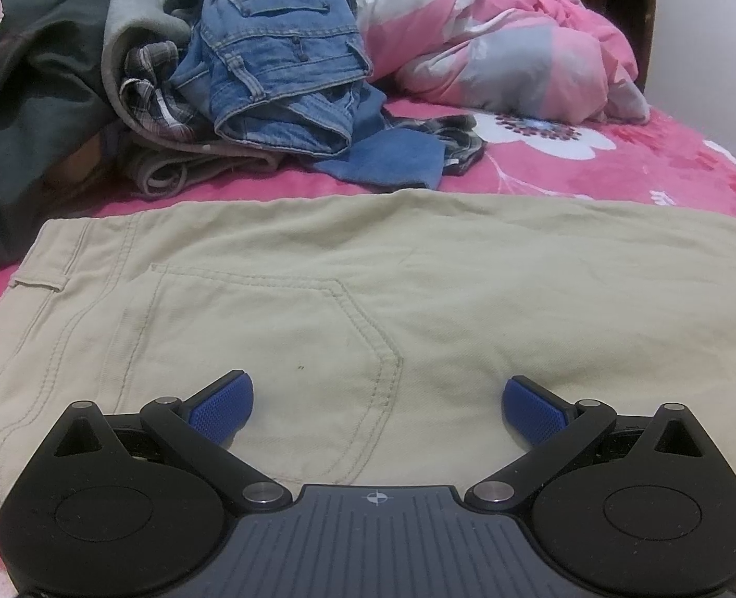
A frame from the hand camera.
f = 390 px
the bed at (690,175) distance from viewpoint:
39.7 cm.
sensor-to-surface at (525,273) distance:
19.6 cm.
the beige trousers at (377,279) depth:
19.5 cm.
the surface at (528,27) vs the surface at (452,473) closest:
The surface at (452,473).
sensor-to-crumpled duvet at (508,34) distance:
47.4 cm.
